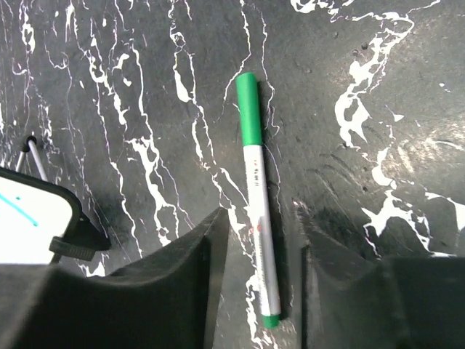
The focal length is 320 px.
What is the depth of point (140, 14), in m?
0.25
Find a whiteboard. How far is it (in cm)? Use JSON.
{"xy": [18, 214], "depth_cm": 22.1}
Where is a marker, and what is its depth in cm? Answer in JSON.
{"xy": [245, 80], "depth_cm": 17.9}
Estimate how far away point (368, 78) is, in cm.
15.4
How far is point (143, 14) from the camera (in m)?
0.24
